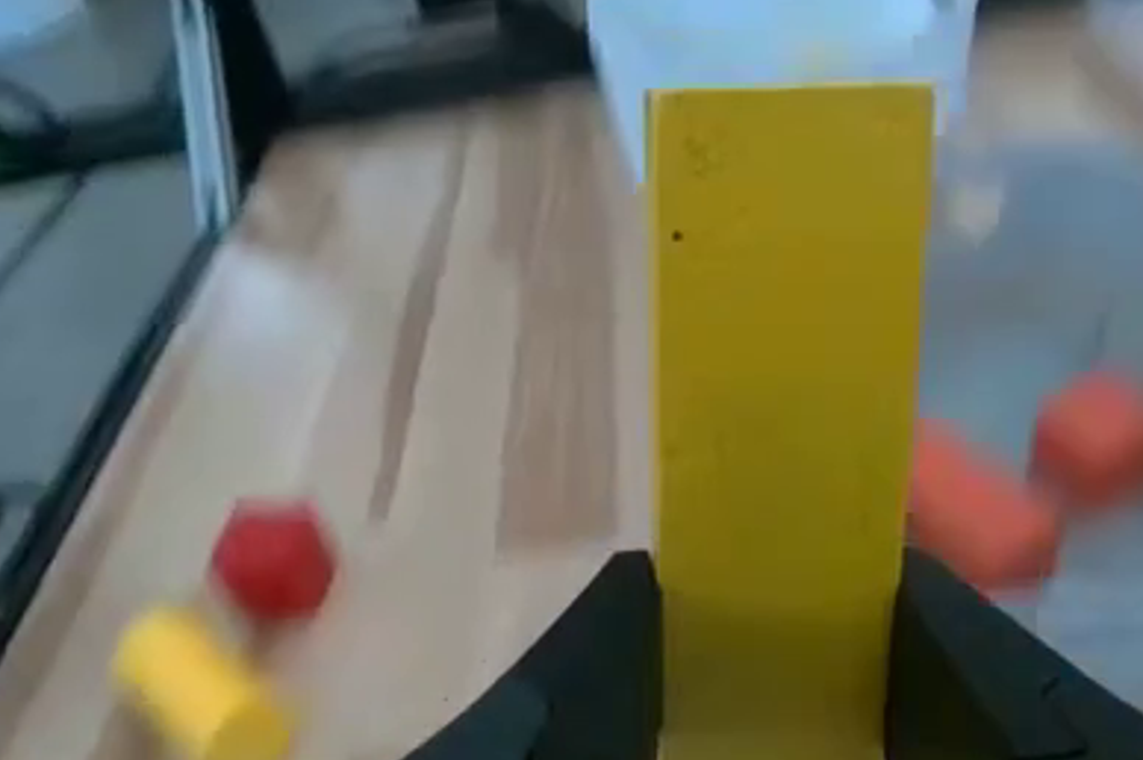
I'm curious how wide the red cube at x=272, y=558 is.
Options: 0.039 m | 0.063 m
Answer: 0.039 m
How far does the yellow bar at x=790, y=166 lie from the point of view of this shot?
Options: 0.083 m | 0.167 m
Answer: 0.083 m
Find the distance between the orange block at x=1103, y=446 and the camera.
Options: 0.184 m | 0.731 m | 0.292 m | 0.462 m
Answer: 0.292 m
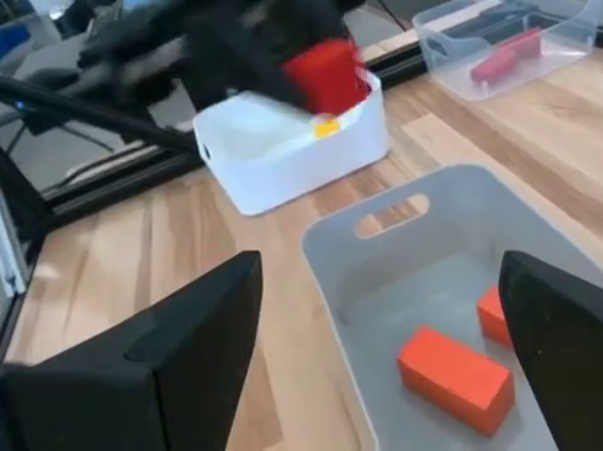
I'm curious how wide the block at x=450, y=373 is.
Options: 0.055 m | 0.039 m
Answer: 0.039 m
How far does the block at x=450, y=373 lie from the point of view of this shot?
Options: 0.132 m | 0.262 m | 0.523 m
Answer: 0.262 m
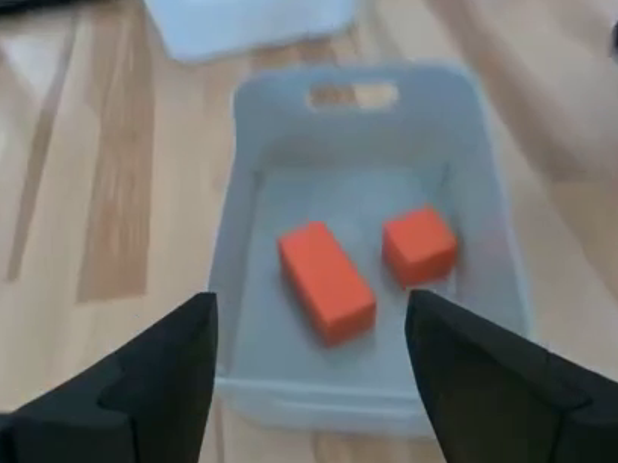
How far does the block at x=318, y=270 lie from the point of view of this shot?
Options: 0.158 m | 0.261 m
Answer: 0.261 m
